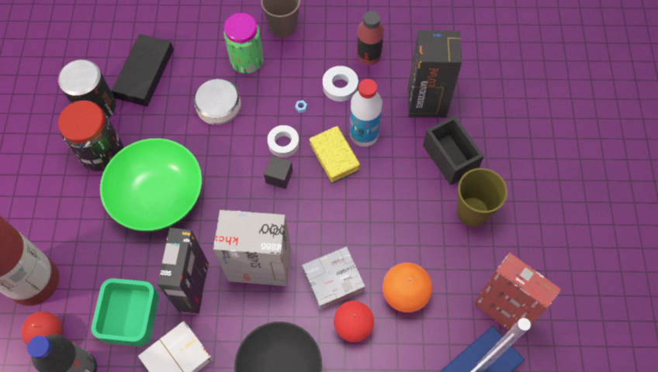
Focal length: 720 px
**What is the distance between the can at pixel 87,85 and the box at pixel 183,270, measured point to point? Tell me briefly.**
roughly 0.41 m

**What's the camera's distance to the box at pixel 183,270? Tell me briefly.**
Its depth is about 1.07 m.

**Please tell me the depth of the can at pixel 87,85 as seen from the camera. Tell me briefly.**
The depth is 1.26 m.

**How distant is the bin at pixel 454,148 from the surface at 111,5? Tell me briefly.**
Somewhere around 0.75 m.

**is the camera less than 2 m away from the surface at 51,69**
yes

